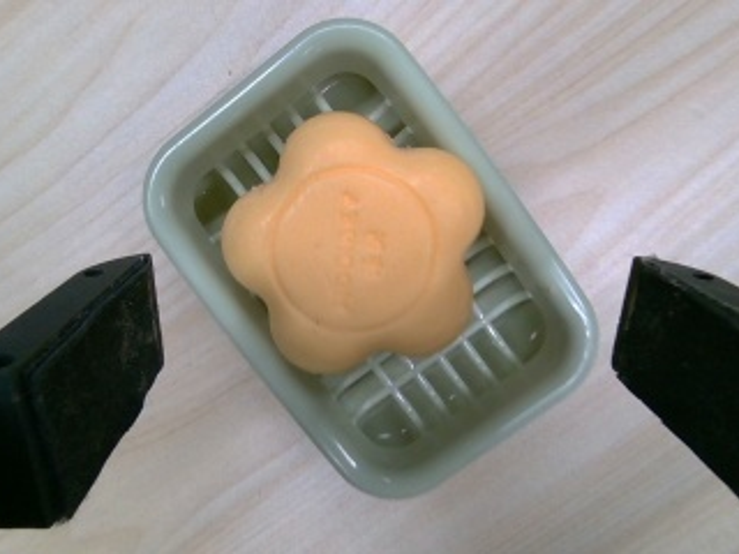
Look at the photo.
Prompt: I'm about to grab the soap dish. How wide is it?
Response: approximately 3.3in

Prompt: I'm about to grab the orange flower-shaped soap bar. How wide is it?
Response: approximately 2.4in

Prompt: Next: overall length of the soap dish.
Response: approximately 4.7in

